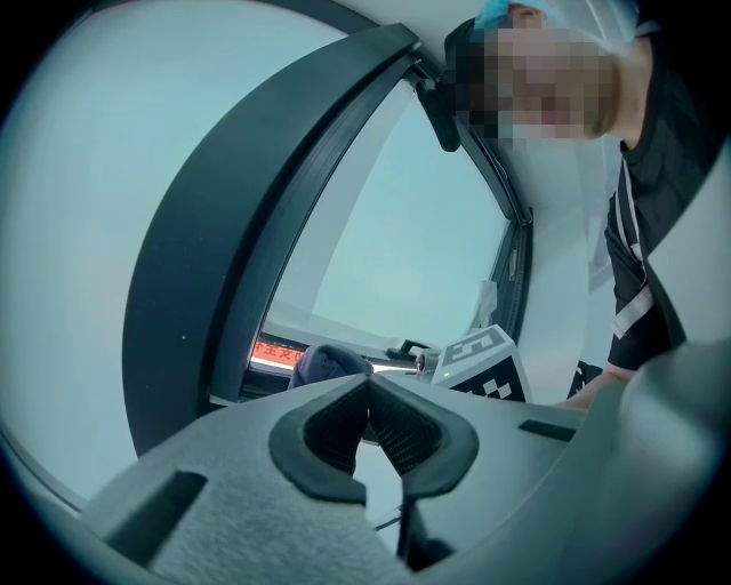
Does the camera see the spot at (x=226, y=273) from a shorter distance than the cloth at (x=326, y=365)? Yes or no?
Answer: Yes.
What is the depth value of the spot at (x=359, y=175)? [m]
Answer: 0.341 m.
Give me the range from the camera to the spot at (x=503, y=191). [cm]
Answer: 54.0 cm.
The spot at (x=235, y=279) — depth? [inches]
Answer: 5.0 in.
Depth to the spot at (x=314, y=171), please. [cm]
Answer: 15.7 cm.
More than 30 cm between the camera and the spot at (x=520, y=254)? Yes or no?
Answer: Yes.
